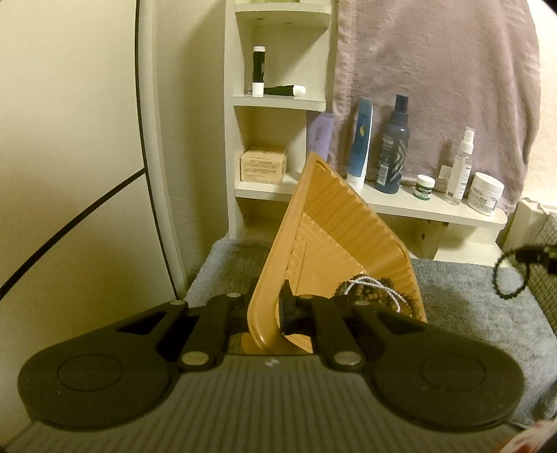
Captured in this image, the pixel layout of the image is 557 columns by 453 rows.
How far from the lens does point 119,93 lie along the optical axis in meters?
0.31

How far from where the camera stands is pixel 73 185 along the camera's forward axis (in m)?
0.26

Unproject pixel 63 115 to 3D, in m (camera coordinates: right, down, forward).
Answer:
(-0.253, -0.129, 0.216)

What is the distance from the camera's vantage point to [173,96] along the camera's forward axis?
1.320ft

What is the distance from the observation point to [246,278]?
34.9 cm

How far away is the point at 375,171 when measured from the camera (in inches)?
15.49

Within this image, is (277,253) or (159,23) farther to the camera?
(159,23)

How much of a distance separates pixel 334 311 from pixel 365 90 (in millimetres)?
364

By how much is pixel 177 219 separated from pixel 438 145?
535 mm

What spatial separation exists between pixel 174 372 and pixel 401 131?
39.1 centimetres

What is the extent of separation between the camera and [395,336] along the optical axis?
6.5cm

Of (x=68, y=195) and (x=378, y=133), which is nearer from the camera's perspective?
(x=68, y=195)

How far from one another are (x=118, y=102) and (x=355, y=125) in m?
0.37

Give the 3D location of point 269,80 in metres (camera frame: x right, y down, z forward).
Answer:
(-0.005, -0.225, 0.370)

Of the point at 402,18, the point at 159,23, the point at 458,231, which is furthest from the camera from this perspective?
the point at 458,231

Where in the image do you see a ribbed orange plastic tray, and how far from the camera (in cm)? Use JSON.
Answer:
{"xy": [334, 223], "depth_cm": 34.9}

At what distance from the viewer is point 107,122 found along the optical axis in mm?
301

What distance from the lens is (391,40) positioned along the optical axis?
29.0cm
